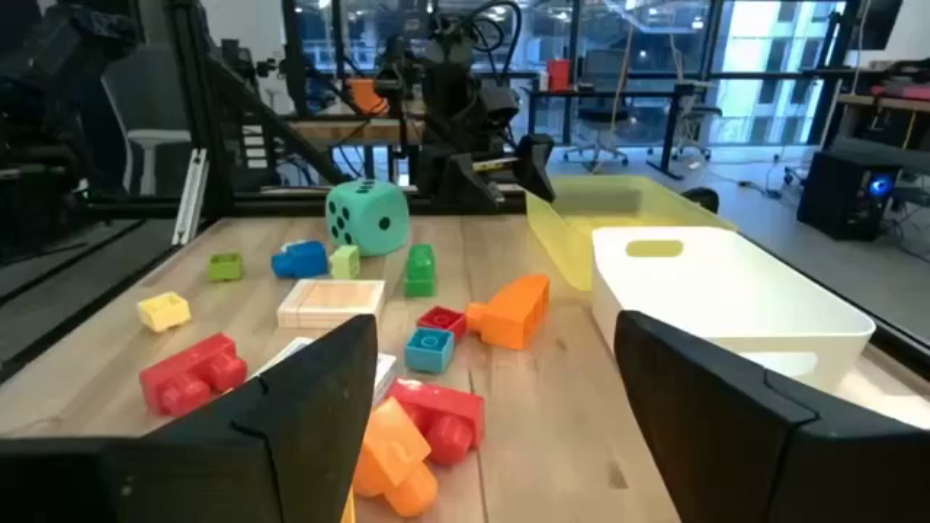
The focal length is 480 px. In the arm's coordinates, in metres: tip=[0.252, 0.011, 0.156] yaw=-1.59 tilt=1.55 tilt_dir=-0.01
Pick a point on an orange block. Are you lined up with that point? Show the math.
Orange block: pixel (504, 318)
Where the gripper would land, going straight down: below the picture
Gap right in the picture: about 0.019 m
Gap up in the picture: about 0.261 m
Picture right, in the arm's axes = (cos(yaw), sin(yaw)) = (cos(-1.59), sin(-1.59)) = (-0.019, -1.000)
Picture up, in the arm's axes = (-sin(yaw), cos(yaw)) = (1.000, -0.019)
Move = gap right * picture right + gap up * picture up = 0.019 * (-0.019, -1.000) + 0.261 * (1.000, -0.019) = (0.261, -0.024) m
Goal = tip + move = (0.252, 0.011) + (0.261, -0.024) = (0.513, -0.013) m
Length of the move = sqrt(0.261^2 + (-0.024)^2) = 0.262 m
Lined up (within 0.02 m)? 0.262 >= 0.02, so no
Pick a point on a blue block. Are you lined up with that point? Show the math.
Blue block: pixel (427, 353)
Where the gripper would land, going straight down: below the picture
Gap right in the picture: about -0.043 m
Gap up in the picture: about 0.221 m
Picture right, in the arm's axes = (cos(yaw), sin(yaw)) = (cos(-1.59), sin(-1.59)) = (-0.019, -1.000)
Picture up, in the arm's axes = (-sin(yaw), cos(yaw)) = (1.000, -0.019)
Move = gap right * picture right + gap up * picture up = -0.043 * (-0.019, -1.000) + 0.221 * (1.000, -0.019) = (0.222, 0.039) m
Goal = tip + move = (0.252, 0.011) + (0.222, 0.039) = (0.474, 0.050) m
Length of the move = sqrt(0.222^2 + 0.039^2) = 0.225 m
Lined up (within 0.02 m)? 0.225 >= 0.02, so no
